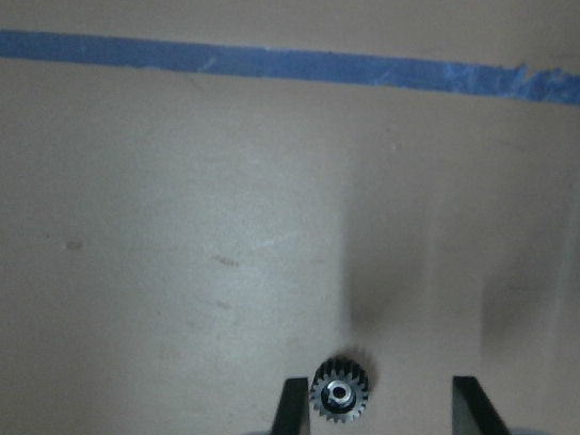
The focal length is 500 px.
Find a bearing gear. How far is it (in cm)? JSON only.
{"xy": [339, 389], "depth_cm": 18.7}
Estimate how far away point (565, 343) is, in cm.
18.4
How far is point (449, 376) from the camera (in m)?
0.190
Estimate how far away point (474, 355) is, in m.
0.188
